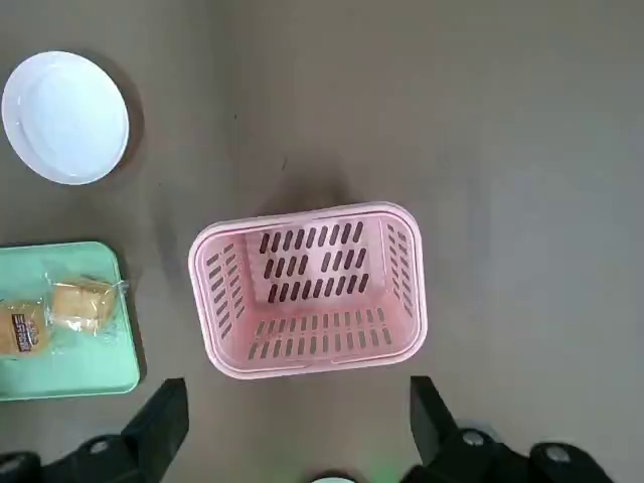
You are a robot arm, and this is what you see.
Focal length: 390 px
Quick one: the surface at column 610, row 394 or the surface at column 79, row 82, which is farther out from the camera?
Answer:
The surface at column 610, row 394.
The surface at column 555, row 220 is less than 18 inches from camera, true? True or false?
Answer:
False.
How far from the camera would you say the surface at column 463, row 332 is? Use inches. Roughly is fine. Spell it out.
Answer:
Twenty-five inches.
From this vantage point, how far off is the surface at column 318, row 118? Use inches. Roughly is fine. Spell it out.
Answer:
Twenty-two inches.
